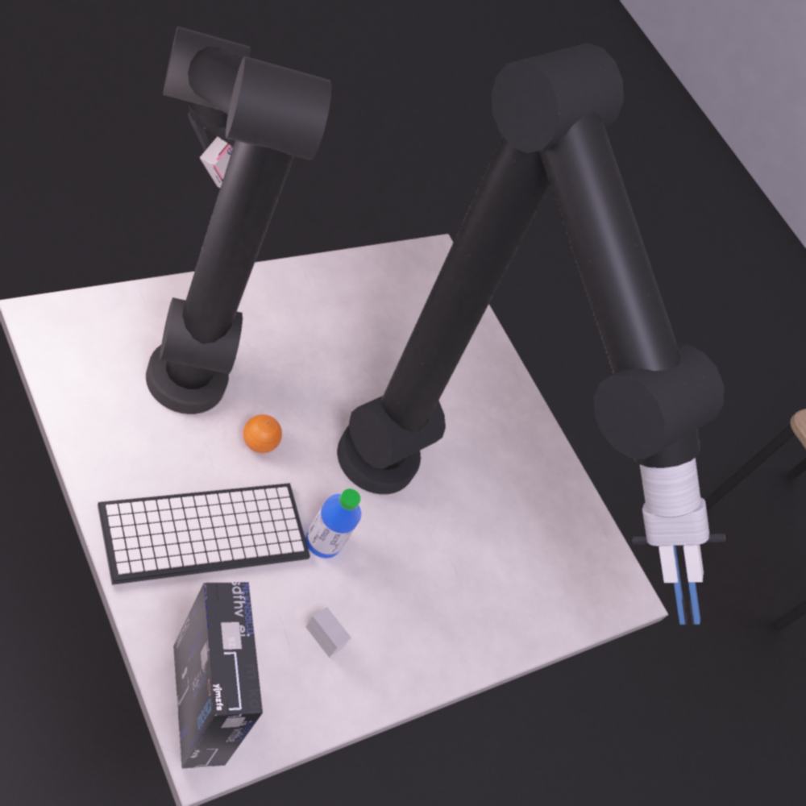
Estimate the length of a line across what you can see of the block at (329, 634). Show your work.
Physical size: about 6.2 cm
Opposite edges: (315, 615), (341, 649)
Size in pixels = sqrt((341 - 315)^2 + (649 - 615)^2) = 43 px
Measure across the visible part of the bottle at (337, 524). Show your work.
Physical size: about 5.9 cm
Opposite edges: (318, 512), (352, 533)
Size in pixels = sqrt((352 - 318)^2 + (533 - 512)^2) = 40 px
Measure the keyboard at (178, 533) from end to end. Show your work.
Physical size: about 30.0 cm
Opposite edges: (104, 543), (299, 518)
Size in pixels = sqrt((299 - 104)^2 + (543 - 518)^2) = 197 px
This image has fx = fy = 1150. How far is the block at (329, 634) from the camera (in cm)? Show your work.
Depth = focal length * physical size / size in pixels = 1150 * 6.2 / 43 = 165.8 cm
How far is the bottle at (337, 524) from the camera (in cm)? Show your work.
Depth = focal length * physical size / size in pixels = 1150 * 5.9 / 40 = 169.6 cm
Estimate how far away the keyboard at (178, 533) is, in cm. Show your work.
Depth = focal length * physical size / size in pixels = 1150 * 30.0 / 197 = 175.1 cm
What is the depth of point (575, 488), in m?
2.033
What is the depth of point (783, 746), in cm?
292.4
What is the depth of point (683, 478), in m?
1.373
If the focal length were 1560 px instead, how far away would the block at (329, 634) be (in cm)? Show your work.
Depth = focal length * physical size / size in pixels = 1560 * 6.2 / 43 = 224.9 cm
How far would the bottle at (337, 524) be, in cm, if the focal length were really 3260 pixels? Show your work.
Depth = focal length * physical size / size in pixels = 3260 * 5.9 / 40 = 480.9 cm
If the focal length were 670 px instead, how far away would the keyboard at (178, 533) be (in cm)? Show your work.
Depth = focal length * physical size / size in pixels = 670 * 30.0 / 197 = 102.0 cm
